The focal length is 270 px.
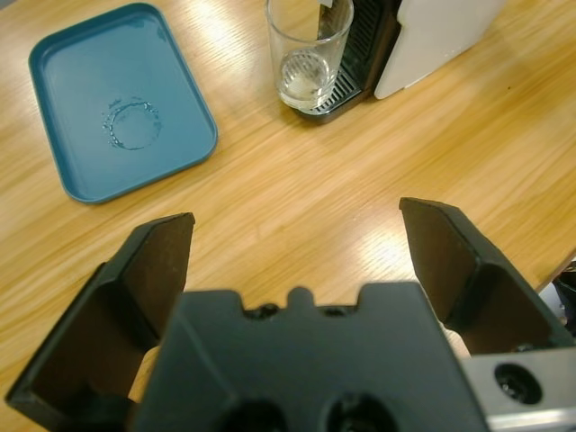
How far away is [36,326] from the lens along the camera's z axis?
254 millimetres

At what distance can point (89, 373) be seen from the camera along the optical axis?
0.064 m

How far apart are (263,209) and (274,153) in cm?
6.7

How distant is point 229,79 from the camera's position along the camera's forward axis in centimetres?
32.1

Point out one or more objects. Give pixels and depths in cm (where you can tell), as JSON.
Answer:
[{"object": "clear glass cup", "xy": [309, 54]}, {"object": "teal tray", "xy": [121, 99], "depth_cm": 30.7}]

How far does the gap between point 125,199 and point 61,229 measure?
0.070 metres

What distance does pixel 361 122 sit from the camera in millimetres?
316

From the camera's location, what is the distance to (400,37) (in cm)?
23.4

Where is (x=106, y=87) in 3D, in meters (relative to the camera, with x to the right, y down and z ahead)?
(-0.220, -0.171, 0.310)

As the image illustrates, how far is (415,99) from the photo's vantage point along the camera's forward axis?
12.84 inches

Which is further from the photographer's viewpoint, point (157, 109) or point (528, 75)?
point (528, 75)

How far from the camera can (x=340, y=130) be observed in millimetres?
313

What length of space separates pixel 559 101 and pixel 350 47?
29.7 cm

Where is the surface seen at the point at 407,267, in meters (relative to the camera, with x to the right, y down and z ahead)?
(0.120, 0.036, 0.283)

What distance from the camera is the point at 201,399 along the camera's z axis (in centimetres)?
4.1

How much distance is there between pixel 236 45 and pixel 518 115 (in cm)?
36.3

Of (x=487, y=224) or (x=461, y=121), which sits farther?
(x=461, y=121)

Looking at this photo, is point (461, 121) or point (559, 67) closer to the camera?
point (461, 121)
